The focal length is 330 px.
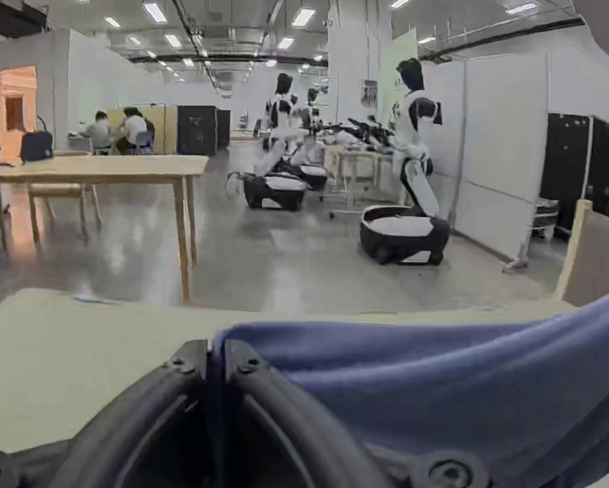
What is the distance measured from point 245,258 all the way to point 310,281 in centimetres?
55.3

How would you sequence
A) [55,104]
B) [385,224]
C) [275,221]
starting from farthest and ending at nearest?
1. [55,104]
2. [275,221]
3. [385,224]

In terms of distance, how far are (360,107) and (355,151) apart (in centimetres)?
209.2

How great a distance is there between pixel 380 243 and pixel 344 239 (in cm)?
57.4

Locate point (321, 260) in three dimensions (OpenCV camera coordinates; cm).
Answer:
(13.6, 12.5, 250.3)

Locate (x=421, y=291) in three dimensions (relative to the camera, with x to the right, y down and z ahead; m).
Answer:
(0.793, 0.326, 2.131)

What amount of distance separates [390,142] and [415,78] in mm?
606

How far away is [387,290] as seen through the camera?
2115mm

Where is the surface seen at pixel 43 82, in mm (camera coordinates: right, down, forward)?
(-5026, -3178, 4391)

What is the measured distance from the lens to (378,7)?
15.702ft

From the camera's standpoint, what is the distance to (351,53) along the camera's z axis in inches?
198.38

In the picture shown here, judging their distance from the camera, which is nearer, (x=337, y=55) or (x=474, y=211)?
(x=474, y=211)

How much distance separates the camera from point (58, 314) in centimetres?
70.6

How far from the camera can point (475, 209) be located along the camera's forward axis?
299.6 centimetres

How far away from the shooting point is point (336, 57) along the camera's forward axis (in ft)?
16.614

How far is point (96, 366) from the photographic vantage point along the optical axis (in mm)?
583

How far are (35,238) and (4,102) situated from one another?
538.6cm

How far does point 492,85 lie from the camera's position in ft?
8.285

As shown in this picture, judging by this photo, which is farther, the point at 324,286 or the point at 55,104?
the point at 55,104

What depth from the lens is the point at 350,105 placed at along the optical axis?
529.3 cm

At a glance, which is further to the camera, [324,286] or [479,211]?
[479,211]

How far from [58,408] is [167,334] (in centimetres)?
33.5

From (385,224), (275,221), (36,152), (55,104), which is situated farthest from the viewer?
(55,104)
